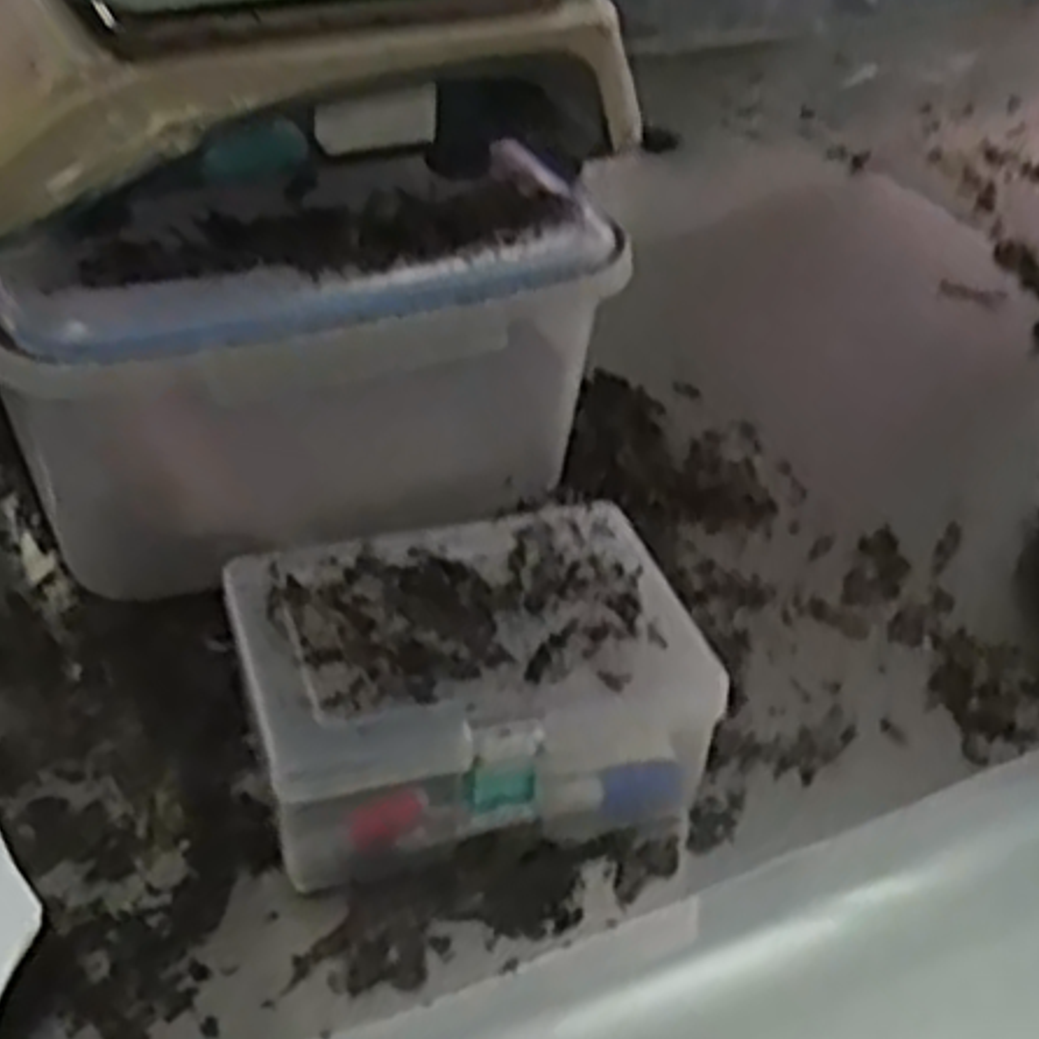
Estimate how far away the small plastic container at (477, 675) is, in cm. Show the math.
Opposite edges: (259, 741), (717, 655)
Real size ≈ 19.1 cm
Size in pixels = √((717 - 259)² + (741 - 655)²) = 466 px
Focal length ≈ 1460 px
Distance from the camera = focal length × real size / size in pixels = 1460 × 19.1 / 466 = 59.8 cm
